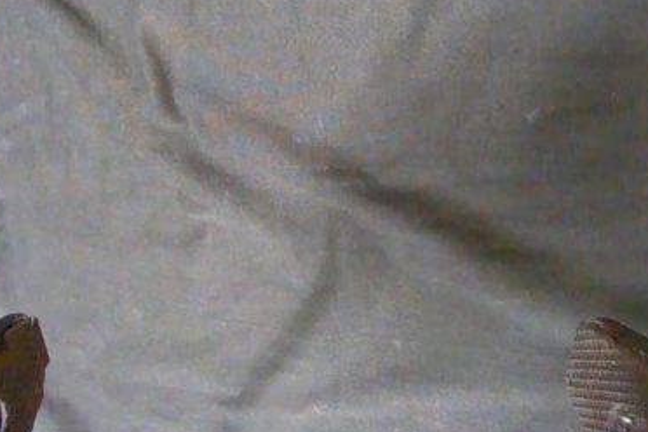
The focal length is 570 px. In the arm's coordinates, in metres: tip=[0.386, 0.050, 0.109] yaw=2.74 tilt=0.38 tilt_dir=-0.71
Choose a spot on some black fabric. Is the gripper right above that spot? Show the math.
Black fabric: pixel (321, 105)
Where the gripper would land: (427, 142)
Gap right in the image ≈ -0.040 m
Gap up in the image ≈ 0.009 m
Image right, in the arm's axes = (cos(yaw), sin(yaw)) = (cos(2.74), sin(2.74)) = (-0.920, 0.391)
Image up, in the arm's axes = (-sin(yaw), cos(yaw)) = (-0.391, -0.920)
Move = gap right · image right + gap up · image up = -0.040 · (-0.920, 0.391) + 0.009 · (-0.391, -0.920) = (0.033, -0.024) m
Target = tip + move = (0.386, 0.050) + (0.033, -0.024) = (0.419, 0.026) m
Length of the move = √(0.033² + (-0.024)²) = 0.041 m
Lined up (within 0.02 m)? 0.041 ≥ 0.02, so no
